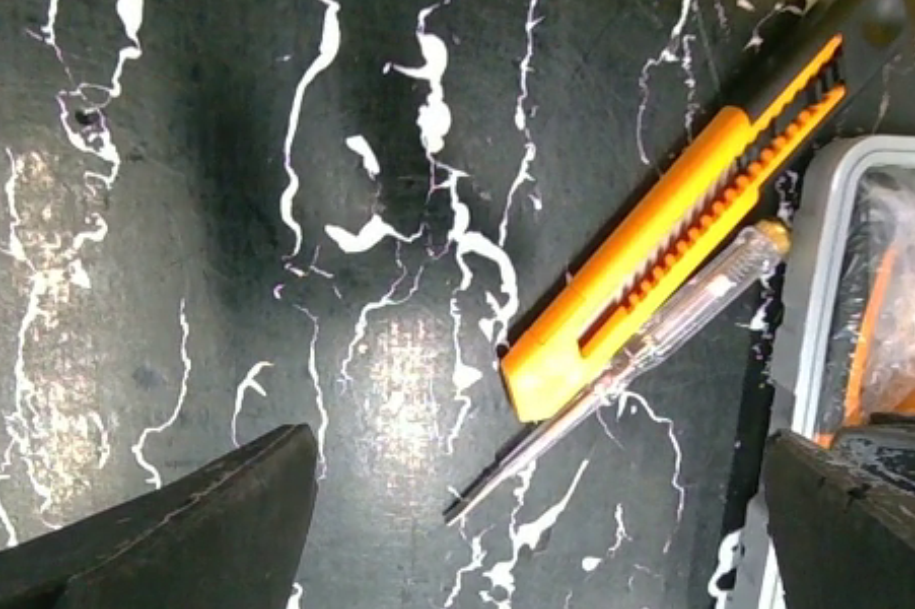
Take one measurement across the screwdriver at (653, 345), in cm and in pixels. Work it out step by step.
Actual size: about 10.9 cm
Edge pixels: (514, 475), (783, 225)
Apparent size = sqrt((783 - 514)^2 + (475 - 225)^2) = 367 px
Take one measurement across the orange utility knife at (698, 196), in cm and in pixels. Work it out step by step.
Actual size: about 2.5 cm
Edge pixels: (670, 170), (733, 228)
Apparent size = sqrt((733 - 670)^2 + (228 - 170)^2) = 86 px
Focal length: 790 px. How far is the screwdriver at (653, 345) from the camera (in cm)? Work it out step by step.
Distance from the camera = focal length * actual size / apparent size = 790 * 10.9 / 367 = 23.5 cm
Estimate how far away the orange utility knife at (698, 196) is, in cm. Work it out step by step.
Distance from the camera = focal length * actual size / apparent size = 790 * 2.5 / 86 = 23.0 cm
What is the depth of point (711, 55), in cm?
22.2
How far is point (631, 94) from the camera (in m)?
0.218
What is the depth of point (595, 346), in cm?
22.6
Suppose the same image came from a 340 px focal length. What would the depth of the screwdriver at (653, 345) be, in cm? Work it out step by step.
Distance from the camera = focal length * actual size / apparent size = 340 * 10.9 / 367 = 10.1 cm
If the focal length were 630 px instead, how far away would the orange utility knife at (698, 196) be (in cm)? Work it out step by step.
Distance from the camera = focal length * actual size / apparent size = 630 * 2.5 / 86 = 18.3 cm
